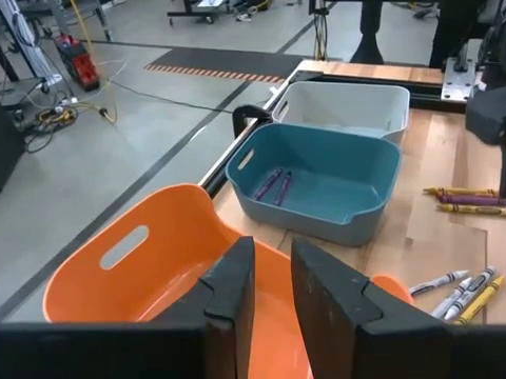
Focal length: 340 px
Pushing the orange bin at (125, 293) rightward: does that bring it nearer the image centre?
yes

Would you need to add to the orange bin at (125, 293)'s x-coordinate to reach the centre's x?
yes

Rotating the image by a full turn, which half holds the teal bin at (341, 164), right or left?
right

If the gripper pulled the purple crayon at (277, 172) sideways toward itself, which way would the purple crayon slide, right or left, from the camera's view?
left

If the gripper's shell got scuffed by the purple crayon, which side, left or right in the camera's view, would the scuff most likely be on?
right

